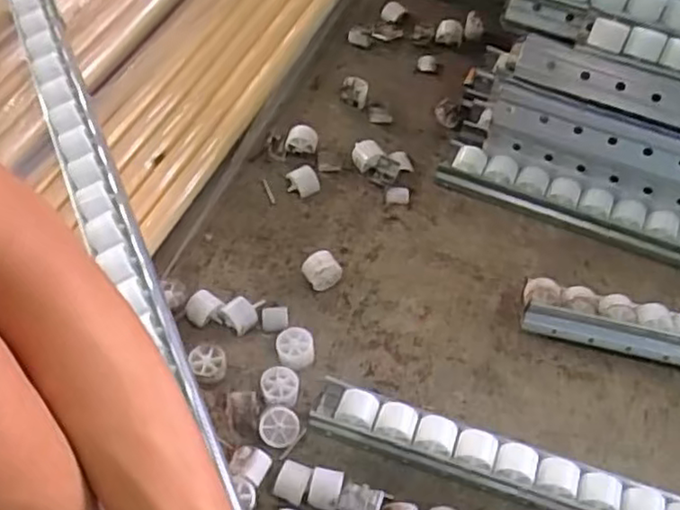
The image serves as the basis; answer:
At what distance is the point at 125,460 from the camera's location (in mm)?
318

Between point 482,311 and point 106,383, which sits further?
point 482,311

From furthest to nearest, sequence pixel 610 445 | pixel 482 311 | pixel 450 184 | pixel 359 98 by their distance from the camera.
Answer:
1. pixel 359 98
2. pixel 450 184
3. pixel 482 311
4. pixel 610 445

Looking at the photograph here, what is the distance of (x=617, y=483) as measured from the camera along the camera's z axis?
0.55 meters

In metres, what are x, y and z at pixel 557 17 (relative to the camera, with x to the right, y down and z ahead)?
(0.224, -0.242, 0.722)

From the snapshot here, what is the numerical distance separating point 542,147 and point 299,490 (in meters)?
0.44

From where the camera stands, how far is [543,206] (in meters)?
0.75

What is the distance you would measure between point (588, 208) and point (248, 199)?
371 mm

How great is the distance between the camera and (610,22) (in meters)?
0.69

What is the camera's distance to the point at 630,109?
0.69 meters

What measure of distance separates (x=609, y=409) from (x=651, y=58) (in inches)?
13.45

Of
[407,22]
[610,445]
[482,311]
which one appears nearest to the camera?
[610,445]

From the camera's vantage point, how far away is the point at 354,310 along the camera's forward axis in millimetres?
687

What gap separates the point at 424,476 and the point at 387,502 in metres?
0.05

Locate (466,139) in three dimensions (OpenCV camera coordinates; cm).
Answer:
(14.7, -13.1, 79.9)

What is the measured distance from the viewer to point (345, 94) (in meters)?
0.85

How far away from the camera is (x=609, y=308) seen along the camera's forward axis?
25.17 inches

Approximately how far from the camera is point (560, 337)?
658mm

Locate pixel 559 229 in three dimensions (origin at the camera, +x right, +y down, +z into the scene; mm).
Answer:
(241, -26, 747)

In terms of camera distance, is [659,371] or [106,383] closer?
[106,383]

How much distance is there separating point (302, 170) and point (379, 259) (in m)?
0.14

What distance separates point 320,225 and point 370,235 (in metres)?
0.06

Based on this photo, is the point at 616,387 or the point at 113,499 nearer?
the point at 113,499
